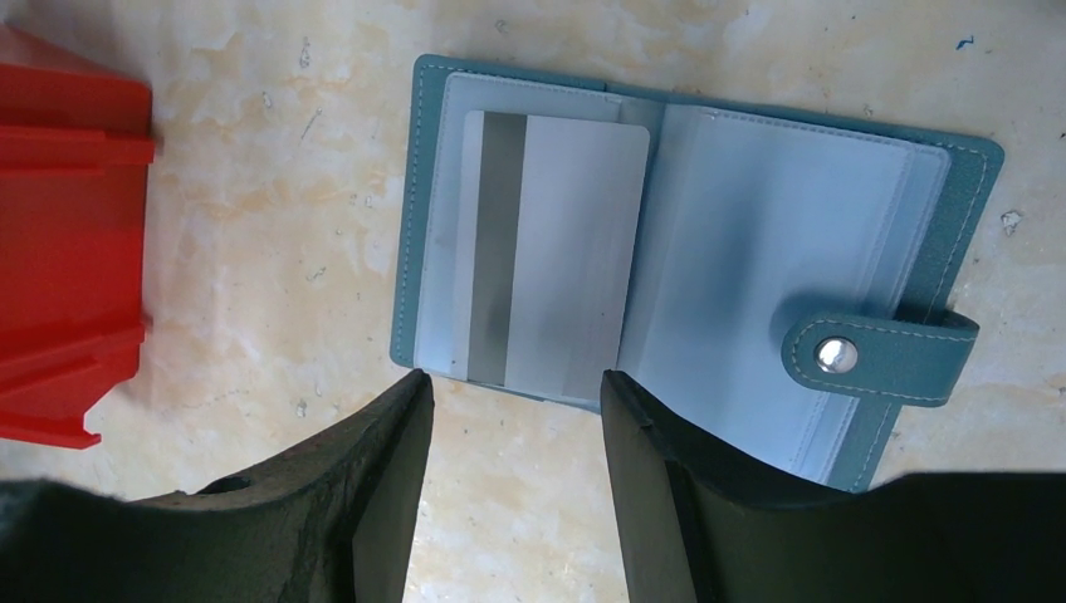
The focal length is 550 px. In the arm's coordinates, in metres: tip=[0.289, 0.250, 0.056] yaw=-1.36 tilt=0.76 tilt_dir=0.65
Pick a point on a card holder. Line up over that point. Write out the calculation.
Card holder: at (883, 304)
Spot straight below the gripper: (552, 354)
Gap right in the picture ≈ 0.090 m
Gap up in the picture ≈ 0.023 m
Picture right, in the arm's axes = (cos(yaw), sin(yaw)) = (cos(-1.36), sin(-1.36)) = (0.209, -0.978)
Picture up, in the arm's axes = (-sin(yaw), cos(yaw)) = (0.978, 0.209)
Move = gap right × picture right + gap up × picture up = 0.090 × (0.209, -0.978) + 0.023 × (0.978, 0.209) = (0.041, -0.083) m
New position = tip + move = (0.289, 0.250) + (0.041, -0.083) = (0.330, 0.167) m
Length of the move = √(0.041² + (-0.083)²) = 0.093 m
Already lined up (within 0.02 m)? 0.093 ≥ 0.02, so no
